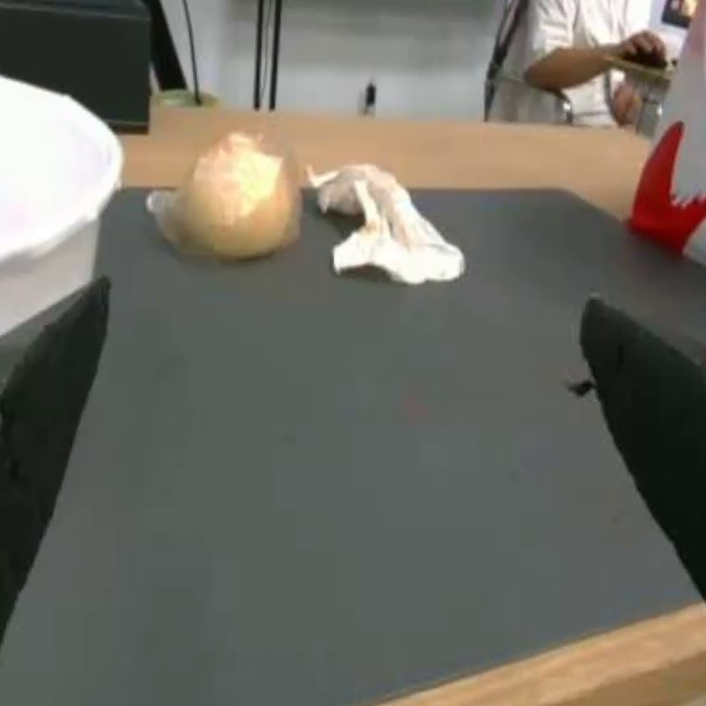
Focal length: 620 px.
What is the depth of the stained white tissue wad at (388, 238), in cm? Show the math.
Physical span ≈ 8.5 cm
Edge pixels: (380, 169), (394, 279)
Span in the image = √((394 − 380)² + (279 − 169)²) = 111 px
Depth = focal length × physical span ÷ span in the image = 620 × 8.5 ÷ 111 = 47.5 cm
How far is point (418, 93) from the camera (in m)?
3.43
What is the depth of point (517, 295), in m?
0.44
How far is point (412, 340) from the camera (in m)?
0.37
